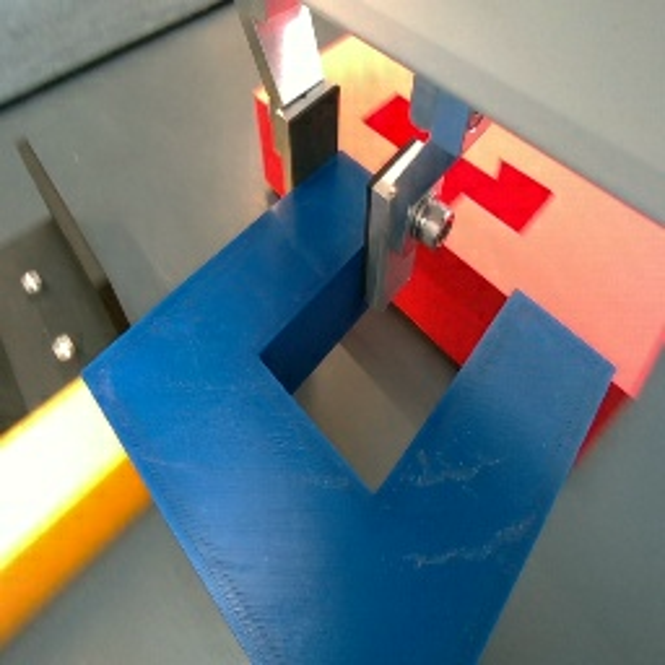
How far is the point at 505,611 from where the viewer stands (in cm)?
16.5

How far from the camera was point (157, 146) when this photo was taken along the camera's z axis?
1.055 ft

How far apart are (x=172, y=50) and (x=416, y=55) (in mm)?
403

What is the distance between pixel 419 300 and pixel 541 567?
108 millimetres

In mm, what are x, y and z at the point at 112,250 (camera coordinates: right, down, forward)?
(-141, -41, 268)

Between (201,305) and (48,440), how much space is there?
0.092 meters

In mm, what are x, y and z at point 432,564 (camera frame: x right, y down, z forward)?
(24, 40, 91)

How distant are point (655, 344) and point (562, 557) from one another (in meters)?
0.077

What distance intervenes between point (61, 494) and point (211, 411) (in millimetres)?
89

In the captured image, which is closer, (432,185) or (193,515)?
(193,515)

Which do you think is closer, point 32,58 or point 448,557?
point 448,557

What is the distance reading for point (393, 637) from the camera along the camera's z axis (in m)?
0.085

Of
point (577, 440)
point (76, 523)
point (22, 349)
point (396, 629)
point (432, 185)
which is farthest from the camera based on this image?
point (22, 349)

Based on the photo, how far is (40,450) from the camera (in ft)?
0.530

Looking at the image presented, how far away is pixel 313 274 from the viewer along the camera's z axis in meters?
0.133

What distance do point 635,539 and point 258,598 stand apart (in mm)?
177

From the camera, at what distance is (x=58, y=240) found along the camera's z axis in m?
0.262

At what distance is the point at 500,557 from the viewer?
0.303 ft

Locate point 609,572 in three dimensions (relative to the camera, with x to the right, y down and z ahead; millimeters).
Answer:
(121, 77, 171)

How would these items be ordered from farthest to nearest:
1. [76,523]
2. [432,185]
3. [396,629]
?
1. [76,523]
2. [432,185]
3. [396,629]

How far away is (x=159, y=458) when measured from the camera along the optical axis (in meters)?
0.102

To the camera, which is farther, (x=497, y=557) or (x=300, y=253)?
(x=300, y=253)

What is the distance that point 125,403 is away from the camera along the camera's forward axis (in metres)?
0.109
